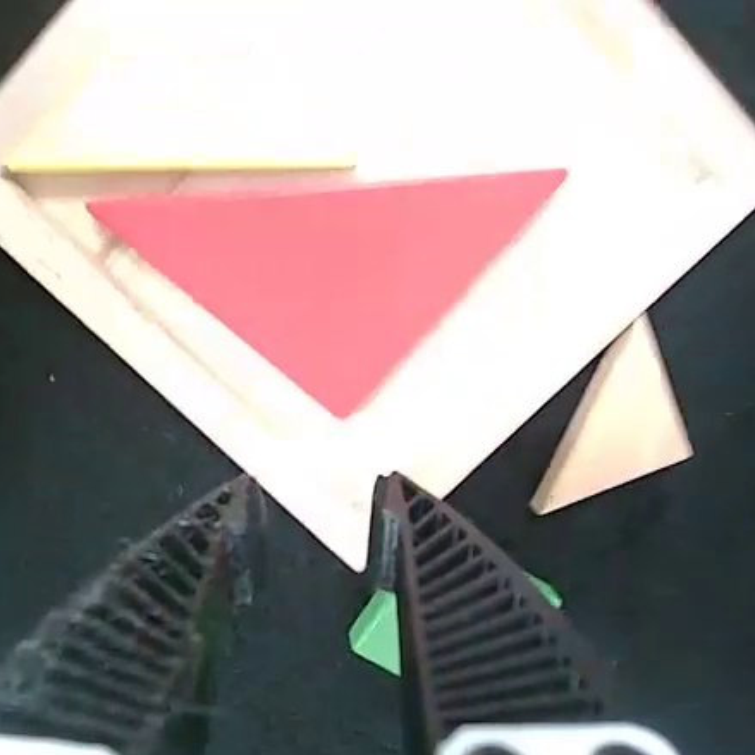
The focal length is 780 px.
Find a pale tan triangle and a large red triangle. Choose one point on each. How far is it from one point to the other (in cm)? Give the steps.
Pale tan triangle: at (623, 430), depth ≈ 17.7 cm
Large red triangle: at (331, 276), depth ≈ 16.4 cm
Offset across the image ≈ 7.4 cm
Depth offset = 17.7 − 16.4 = 1.3 cm
Straight-line distance = √(offset across the image² + depth offset²) = √(7.4² + 1.3²) = 7.5 cm
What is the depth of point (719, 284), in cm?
17.1
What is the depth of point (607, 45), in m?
0.16
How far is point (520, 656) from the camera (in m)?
0.09
